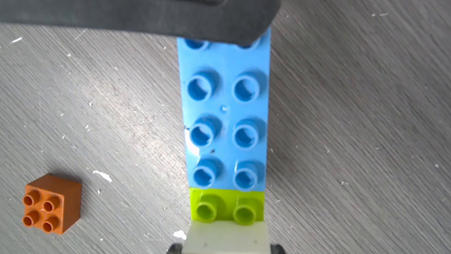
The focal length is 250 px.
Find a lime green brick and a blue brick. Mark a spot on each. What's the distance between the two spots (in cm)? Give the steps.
Lime green brick: at (229, 205), depth ≈ 9.3 cm
Blue brick: at (224, 72), depth ≈ 8.4 cm
Difference in the image plane ≈ 4.4 cm
Depth difference = 9.3 - 8.4 = 0.9 cm
Distance = sqrt(difference in the image plane^2 + depth difference^2) = sqrt(4.4^2 + 0.9^2) = 4.5 cm
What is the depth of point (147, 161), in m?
0.188
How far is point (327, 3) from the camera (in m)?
0.154
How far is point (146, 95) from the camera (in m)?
0.179
